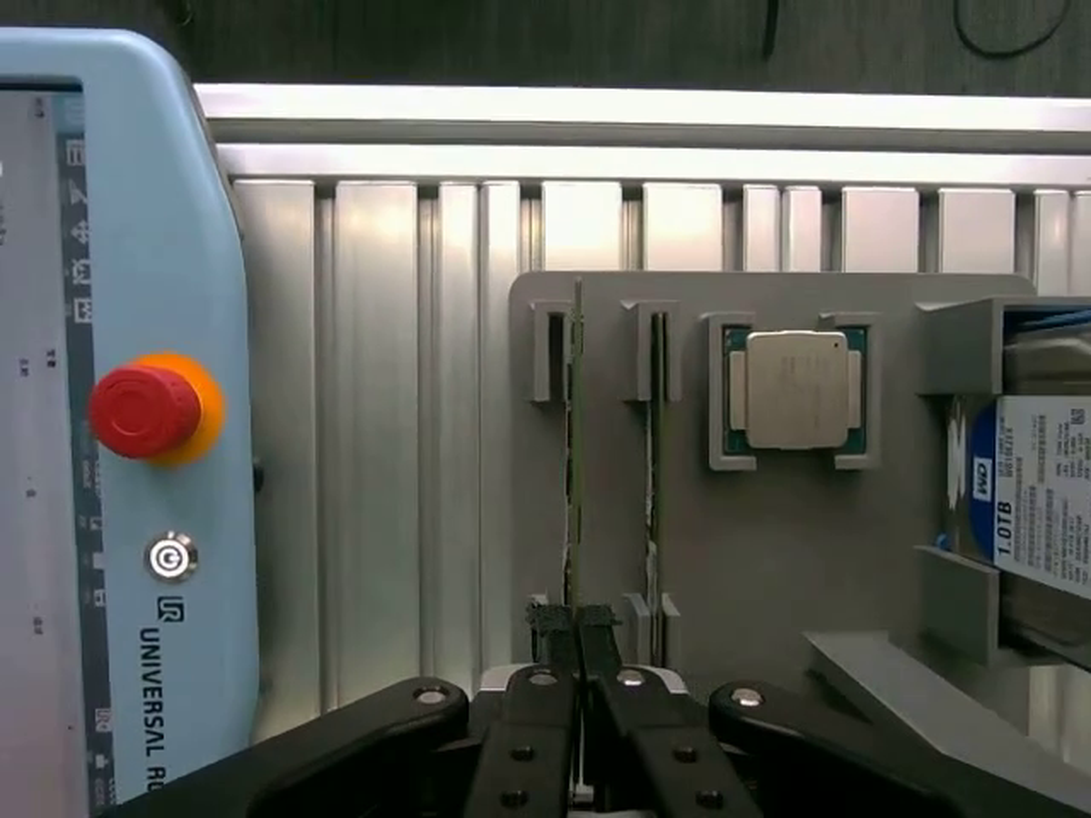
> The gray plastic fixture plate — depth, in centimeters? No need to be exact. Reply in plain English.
It's 26 centimeters away.
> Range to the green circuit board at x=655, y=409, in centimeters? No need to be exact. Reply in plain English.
Looks like 24 centimeters.
